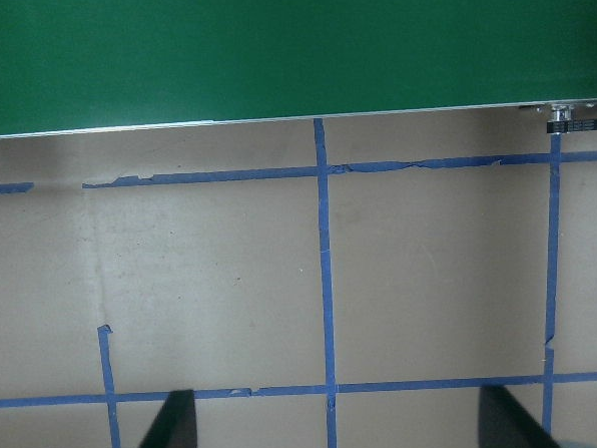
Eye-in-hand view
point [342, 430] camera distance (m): 0.54
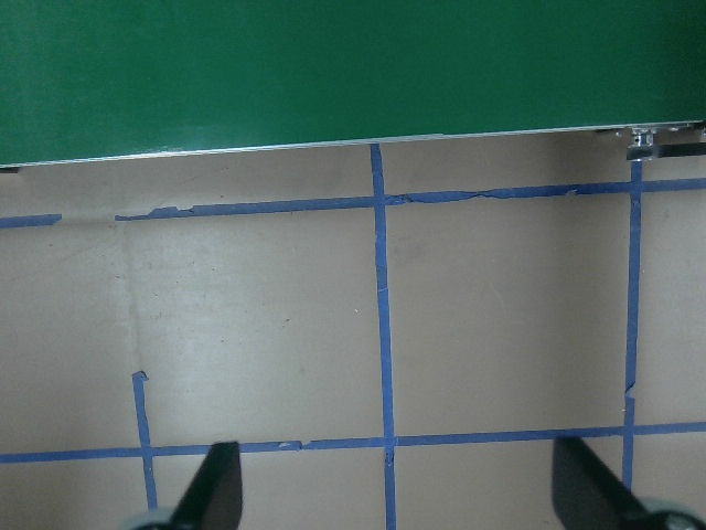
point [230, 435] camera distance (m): 0.53
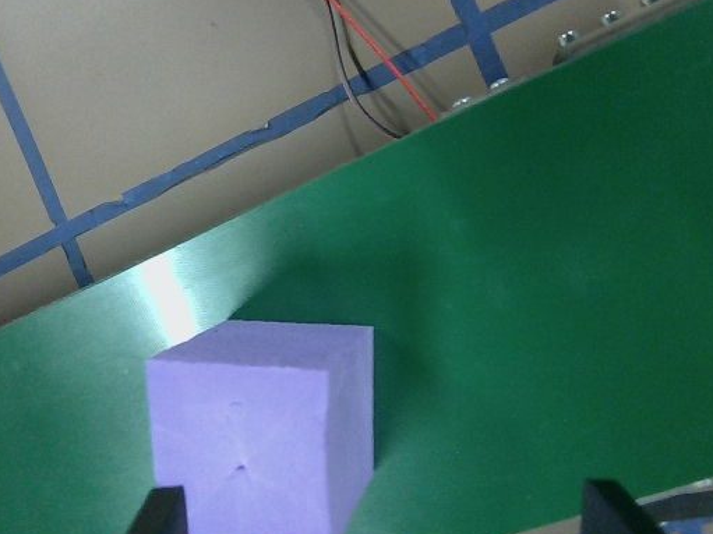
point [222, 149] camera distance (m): 0.34
